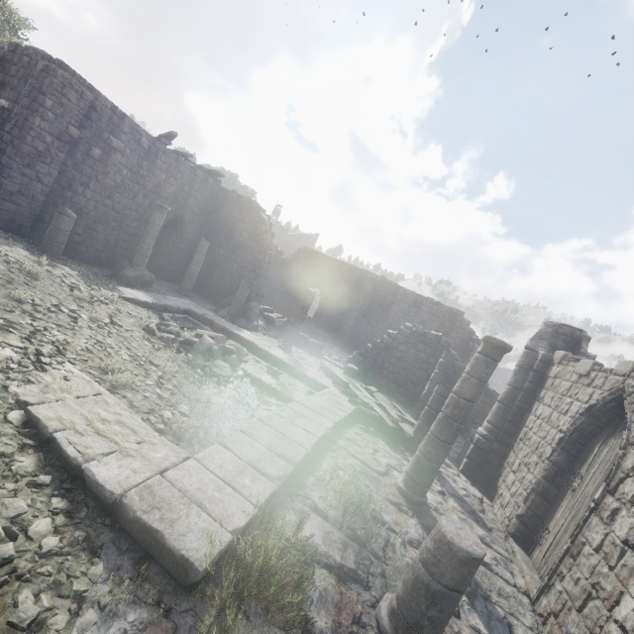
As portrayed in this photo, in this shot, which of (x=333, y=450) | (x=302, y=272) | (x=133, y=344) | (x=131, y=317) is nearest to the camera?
(x=333, y=450)

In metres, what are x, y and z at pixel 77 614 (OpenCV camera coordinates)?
(-2.01, 2.51, 2.67)

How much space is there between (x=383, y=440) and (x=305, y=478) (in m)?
4.64

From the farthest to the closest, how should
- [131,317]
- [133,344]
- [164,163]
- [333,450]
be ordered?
[164,163] → [131,317] → [133,344] → [333,450]

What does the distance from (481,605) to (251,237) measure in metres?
19.0

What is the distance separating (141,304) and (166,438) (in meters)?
7.77

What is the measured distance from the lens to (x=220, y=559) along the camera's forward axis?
12.0 feet

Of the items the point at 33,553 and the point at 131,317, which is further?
the point at 131,317

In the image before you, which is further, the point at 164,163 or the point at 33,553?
the point at 164,163

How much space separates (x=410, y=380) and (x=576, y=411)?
9.34 m

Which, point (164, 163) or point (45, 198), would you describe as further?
point (164, 163)

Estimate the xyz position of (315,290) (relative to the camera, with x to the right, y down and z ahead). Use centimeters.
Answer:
(-7, -129, 1563)

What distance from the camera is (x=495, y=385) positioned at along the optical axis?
194ft

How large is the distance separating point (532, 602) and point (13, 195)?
61.1 feet

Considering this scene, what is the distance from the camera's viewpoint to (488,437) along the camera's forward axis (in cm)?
1032

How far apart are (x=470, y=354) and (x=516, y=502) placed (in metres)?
17.0

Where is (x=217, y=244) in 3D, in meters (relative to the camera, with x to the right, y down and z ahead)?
(-6.50, -4.76, 20.70)

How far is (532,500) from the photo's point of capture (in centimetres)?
725

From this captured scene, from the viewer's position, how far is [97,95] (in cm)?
1269

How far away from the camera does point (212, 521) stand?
12.3 ft

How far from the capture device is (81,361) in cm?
591

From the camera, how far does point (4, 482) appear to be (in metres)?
3.22

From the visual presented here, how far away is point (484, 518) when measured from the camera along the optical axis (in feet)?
25.9
